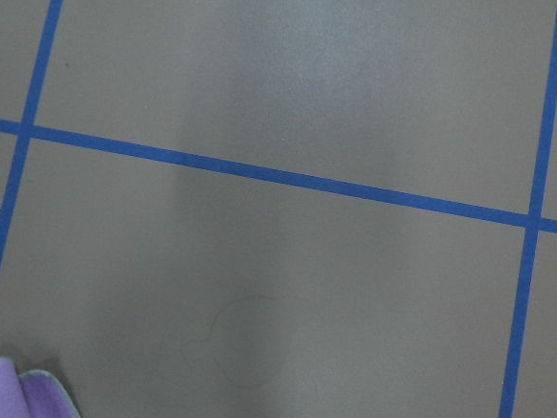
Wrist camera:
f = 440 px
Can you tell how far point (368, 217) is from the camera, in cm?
33.9 cm.
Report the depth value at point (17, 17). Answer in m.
0.348 m.
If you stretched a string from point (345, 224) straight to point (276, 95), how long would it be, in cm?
11.4 cm.
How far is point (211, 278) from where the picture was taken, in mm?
334 mm.
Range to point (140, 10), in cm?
35.0 cm.
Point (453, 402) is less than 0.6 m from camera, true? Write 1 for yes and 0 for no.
1
